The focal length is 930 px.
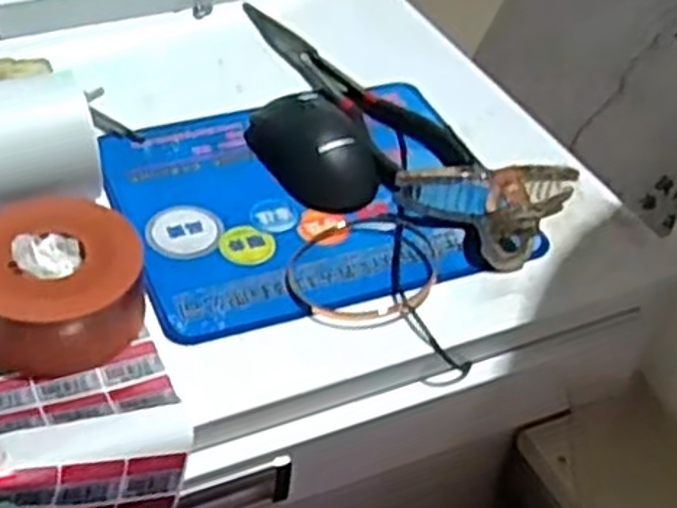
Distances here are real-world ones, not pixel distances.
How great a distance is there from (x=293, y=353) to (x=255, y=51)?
306 mm

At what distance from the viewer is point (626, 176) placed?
0.953 meters

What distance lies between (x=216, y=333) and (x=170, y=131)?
7.48 inches

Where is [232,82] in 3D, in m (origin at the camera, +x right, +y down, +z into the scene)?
(-0.081, -0.128, 0.698)

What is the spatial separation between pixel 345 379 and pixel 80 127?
0.720 ft

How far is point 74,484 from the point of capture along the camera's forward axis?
0.432 m

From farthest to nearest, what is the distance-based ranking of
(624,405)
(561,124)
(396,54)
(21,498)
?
(561,124)
(396,54)
(624,405)
(21,498)

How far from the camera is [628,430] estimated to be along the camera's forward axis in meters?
0.616

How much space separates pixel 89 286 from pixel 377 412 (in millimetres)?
178

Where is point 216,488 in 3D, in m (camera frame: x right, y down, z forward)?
(-0.066, 0.126, 0.493)

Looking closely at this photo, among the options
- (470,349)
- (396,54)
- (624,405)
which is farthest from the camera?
(396,54)

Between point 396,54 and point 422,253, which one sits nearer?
point 422,253

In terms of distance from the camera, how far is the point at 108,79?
26.88 inches

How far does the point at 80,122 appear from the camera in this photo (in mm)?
552

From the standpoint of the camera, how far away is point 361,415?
0.529 m

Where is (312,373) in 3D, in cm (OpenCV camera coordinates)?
(-1.5, 6.6, 50.7)

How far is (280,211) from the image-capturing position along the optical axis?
59.6 centimetres

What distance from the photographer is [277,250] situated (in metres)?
0.569

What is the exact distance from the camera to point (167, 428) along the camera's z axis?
46.5cm

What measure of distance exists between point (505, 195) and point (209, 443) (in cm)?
23.5

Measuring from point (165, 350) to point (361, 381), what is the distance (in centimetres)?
11.0

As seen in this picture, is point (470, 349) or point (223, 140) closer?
point (470, 349)

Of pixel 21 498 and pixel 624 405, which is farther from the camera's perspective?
pixel 624 405
